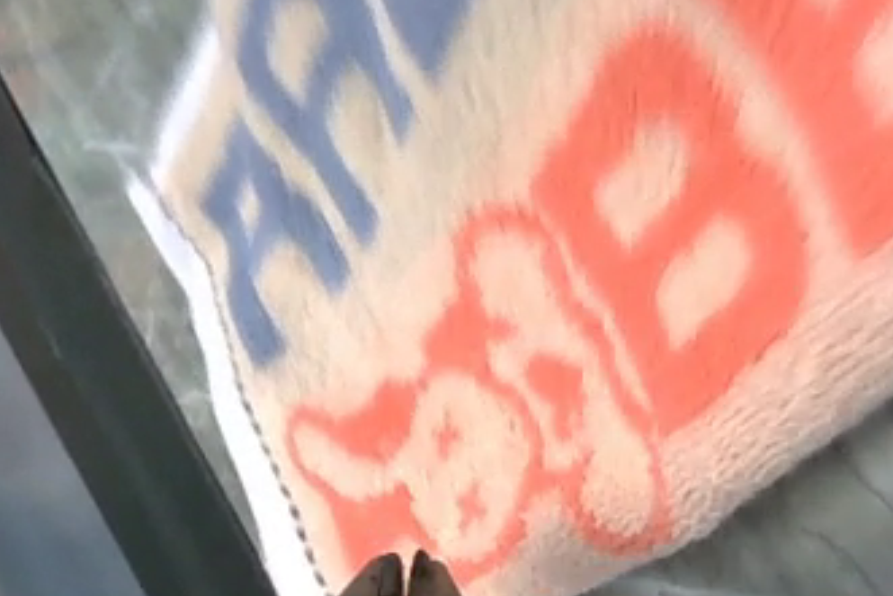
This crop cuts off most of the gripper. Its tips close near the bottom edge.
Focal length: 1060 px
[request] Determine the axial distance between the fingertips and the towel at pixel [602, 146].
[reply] Around 35 mm
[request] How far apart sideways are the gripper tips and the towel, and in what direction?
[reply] 25 mm to the right
